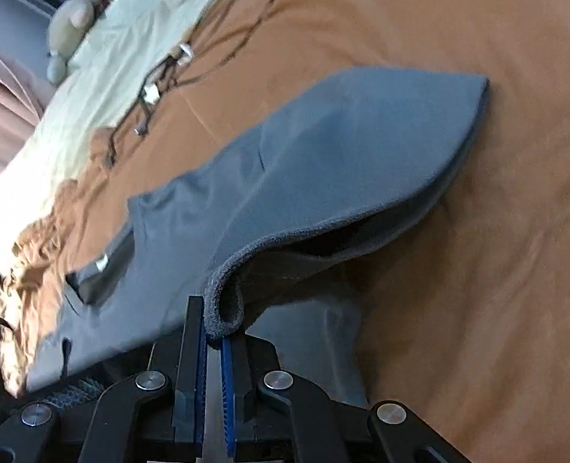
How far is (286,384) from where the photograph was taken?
0.078 meters

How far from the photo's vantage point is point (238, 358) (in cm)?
8.9

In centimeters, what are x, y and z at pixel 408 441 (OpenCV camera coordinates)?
(2.6, 4.0, 6.2)

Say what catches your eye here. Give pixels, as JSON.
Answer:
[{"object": "bed cover", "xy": [517, 229]}, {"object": "sleeve", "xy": [325, 145]}]

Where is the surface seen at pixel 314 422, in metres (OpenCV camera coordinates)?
(0.007, 0.037, 0.067)

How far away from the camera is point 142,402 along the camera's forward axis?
0.222 feet

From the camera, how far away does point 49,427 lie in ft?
0.180

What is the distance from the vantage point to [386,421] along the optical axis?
0.224ft

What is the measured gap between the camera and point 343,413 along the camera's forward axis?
0.075m

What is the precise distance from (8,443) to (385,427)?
0.072 m

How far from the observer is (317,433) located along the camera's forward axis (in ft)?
0.209

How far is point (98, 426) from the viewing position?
0.190 feet
